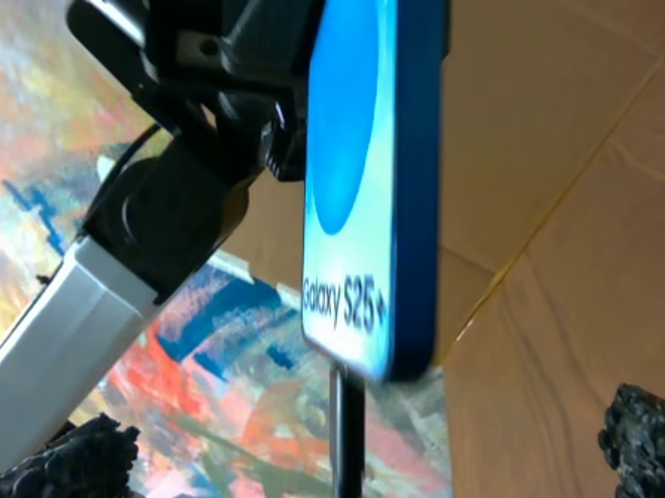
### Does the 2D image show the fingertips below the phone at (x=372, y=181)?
yes

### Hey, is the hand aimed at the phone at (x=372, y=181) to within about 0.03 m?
no

